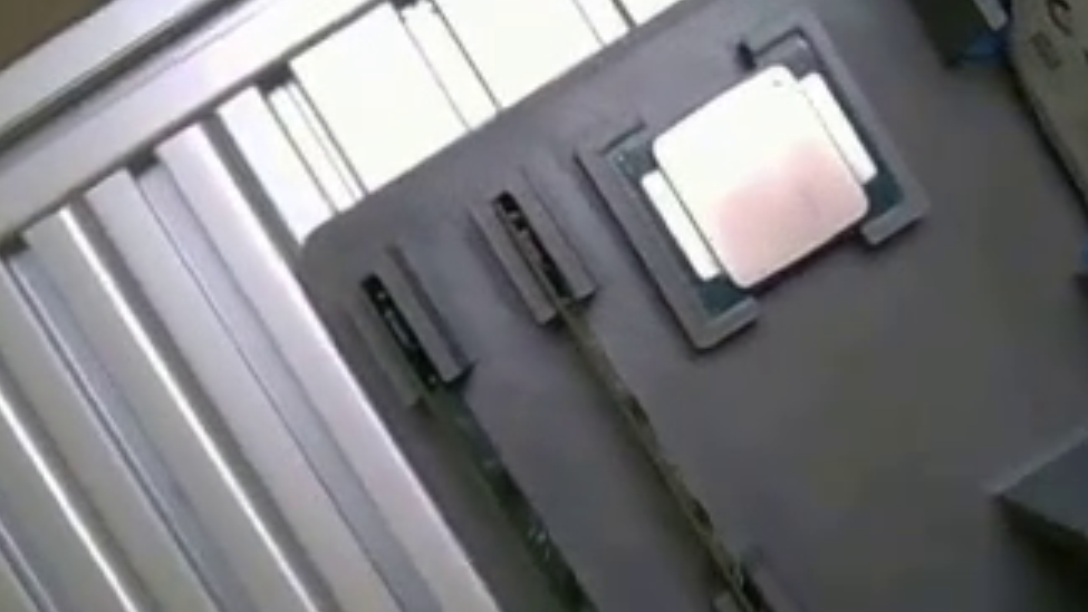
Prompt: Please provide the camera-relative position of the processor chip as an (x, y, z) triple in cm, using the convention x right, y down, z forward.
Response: (5.0, -4.3, 30.9)

